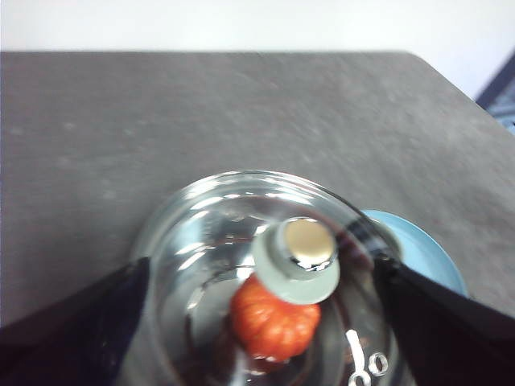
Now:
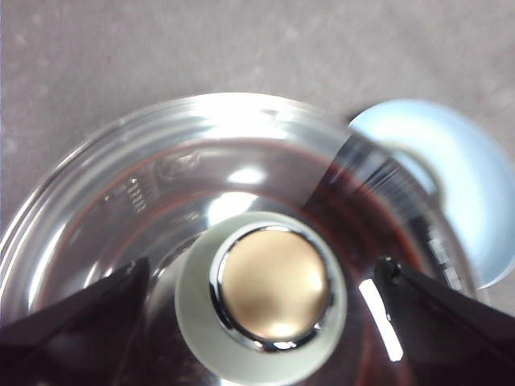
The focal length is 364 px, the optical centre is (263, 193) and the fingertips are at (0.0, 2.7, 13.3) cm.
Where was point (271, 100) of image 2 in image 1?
[303, 181]
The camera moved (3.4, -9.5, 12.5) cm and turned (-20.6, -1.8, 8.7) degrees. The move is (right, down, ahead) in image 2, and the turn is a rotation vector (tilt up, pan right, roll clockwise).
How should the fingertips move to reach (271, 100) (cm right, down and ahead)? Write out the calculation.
Same point in image 1: (303, 181)
Lens distortion: small
Without the rotation = (303, 181) rotated by (20.6, 1.8, -8.7) degrees = (306, 35)
Parallax in y = 35 - 100 = -65 px
Pixels from centre = 35 - 193 = -158 px
Depth = (focal length * move down - pixels from centre * move ahead) / parallax = (364 * (-9.5) - (-158) * 12.5) / (-65) = (-3458 - (-1975)) / (-65) = -1483 / (-65) = 22.8 cm
Right of the camera = (x - centre x) * depth / focal length = (271 - 263) * 22.8 / 364 = 0.5 cm
Down from the camera = (y - centre y) * depth / focal length = (100 - 193) * 22.8 / 364 = -5.8 cm
Offset = (right, down, depth) - fingertips = (0.5, -5.8, 22.8) - (0.0, 2.7, 13.3) = (0.5, -8.5, 9.5) cm
Between the fingers? no
